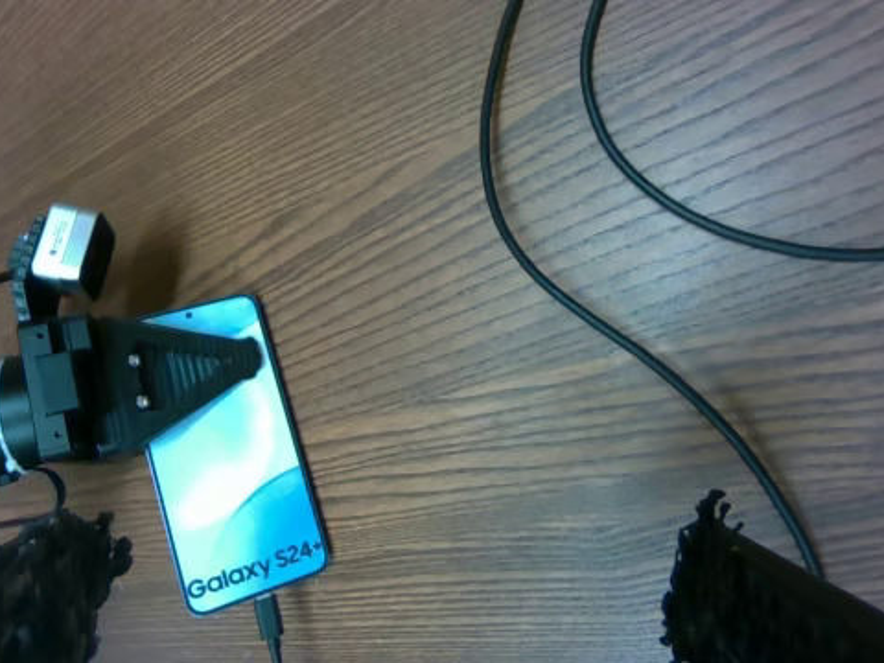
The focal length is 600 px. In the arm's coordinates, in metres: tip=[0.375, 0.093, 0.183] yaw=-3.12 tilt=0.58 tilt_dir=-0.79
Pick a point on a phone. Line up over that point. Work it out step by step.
Phone: at (247, 544)
Going straight down, the gripper lands at: (574, 399)
Error right in the image ≈ -0.163 m
Error up in the image ≈ -0.084 m
Image right, in the arm's axes = (cos(yaw), sin(yaw)) = (cos(-3.12), sin(-3.12)) = (-1.000, -0.022)
Image up, in the arm's axes = (-sin(yaw), cos(yaw)) = (0.022, -1.000)
Move = error right · image right + error up · image up = -0.163 · (-1.000, -0.022) + (-0.084) · (0.022, -1.000) = (0.161, 0.088) m
Goal = tip + move = (0.375, 0.093) + (0.161, 0.088) = (0.536, 0.181) m
Length of the move = √(0.161² + 0.088²) = 0.183 m
Lined up before the move (within 0.02 m)? 0.183 ≥ 0.02, so no
